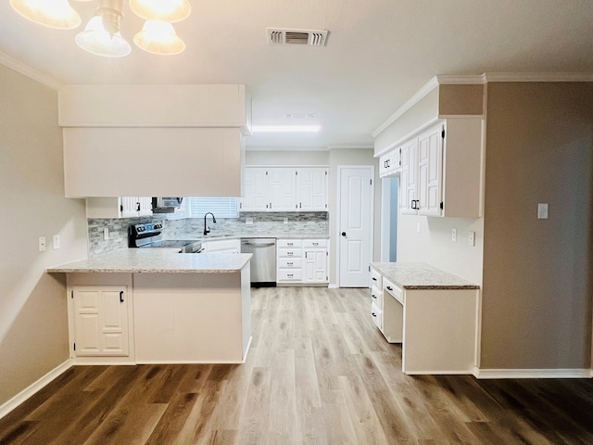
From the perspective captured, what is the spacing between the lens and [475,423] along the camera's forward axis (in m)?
2.11

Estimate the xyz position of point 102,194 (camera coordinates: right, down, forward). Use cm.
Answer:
(-173, -25, 285)

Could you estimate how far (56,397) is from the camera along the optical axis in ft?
7.89

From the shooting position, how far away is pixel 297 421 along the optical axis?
2129 millimetres

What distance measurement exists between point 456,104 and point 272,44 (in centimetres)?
153

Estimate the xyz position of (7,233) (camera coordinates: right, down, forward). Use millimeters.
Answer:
(-2025, 75, 2246)

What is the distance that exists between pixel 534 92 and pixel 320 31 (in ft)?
6.14

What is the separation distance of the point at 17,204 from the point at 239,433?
223 cm

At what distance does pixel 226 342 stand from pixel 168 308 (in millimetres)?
614

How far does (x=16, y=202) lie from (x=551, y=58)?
3.95m

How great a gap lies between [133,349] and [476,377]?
9.78ft

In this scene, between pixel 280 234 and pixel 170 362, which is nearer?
pixel 170 362

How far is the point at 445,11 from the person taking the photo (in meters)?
1.70

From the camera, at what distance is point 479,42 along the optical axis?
2.01 metres

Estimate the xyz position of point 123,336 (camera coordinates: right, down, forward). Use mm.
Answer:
(-1561, 1034, 2893)

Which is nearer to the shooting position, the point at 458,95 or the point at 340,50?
the point at 340,50

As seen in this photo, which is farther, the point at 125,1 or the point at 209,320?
the point at 209,320

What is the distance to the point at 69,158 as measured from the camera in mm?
2830

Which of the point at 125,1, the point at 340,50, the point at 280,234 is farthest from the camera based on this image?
the point at 280,234

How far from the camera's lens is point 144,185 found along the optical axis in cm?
285

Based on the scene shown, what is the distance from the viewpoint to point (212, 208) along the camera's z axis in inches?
236

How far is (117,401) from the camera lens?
2.35m

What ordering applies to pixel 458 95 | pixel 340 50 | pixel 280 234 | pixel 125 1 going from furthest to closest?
1. pixel 280 234
2. pixel 458 95
3. pixel 340 50
4. pixel 125 1
